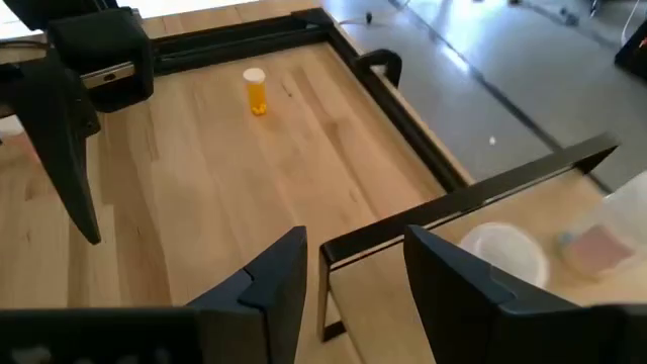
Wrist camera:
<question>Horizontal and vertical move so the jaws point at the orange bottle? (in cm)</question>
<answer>Left 10.8 cm / up 1.6 cm.</answer>
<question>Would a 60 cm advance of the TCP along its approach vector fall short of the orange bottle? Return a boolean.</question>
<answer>False</answer>
